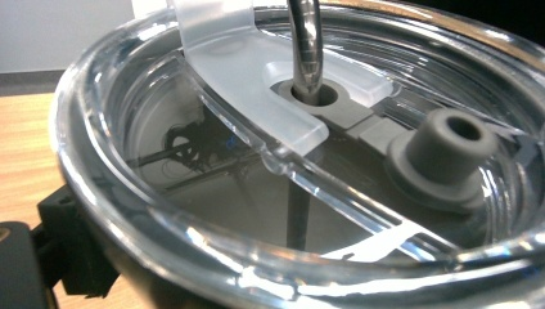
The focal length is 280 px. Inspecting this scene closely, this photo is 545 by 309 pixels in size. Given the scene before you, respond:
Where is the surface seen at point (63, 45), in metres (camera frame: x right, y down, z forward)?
(-1.091, -0.569, 1.444)

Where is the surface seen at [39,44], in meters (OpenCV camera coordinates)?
(-1.181, -0.558, 1.401)

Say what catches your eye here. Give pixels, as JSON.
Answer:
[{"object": "tumbler", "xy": [161, 283]}, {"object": "grey rubber plug", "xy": [450, 146]}, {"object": "straw", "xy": [306, 44]}]

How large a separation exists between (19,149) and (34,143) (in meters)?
0.015

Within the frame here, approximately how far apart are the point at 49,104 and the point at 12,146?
0.088 meters

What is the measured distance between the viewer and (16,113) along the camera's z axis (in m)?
0.359

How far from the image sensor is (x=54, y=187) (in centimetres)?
28.2

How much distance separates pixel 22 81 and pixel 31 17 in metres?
0.338

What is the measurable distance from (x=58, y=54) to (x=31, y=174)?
61.51 inches

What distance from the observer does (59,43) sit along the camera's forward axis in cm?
142.8

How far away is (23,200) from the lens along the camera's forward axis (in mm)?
268

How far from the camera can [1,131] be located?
33.1 cm

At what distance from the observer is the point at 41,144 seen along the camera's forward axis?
1.062 ft

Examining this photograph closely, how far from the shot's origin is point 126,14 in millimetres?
1463

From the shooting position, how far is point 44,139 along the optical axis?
0.330 meters
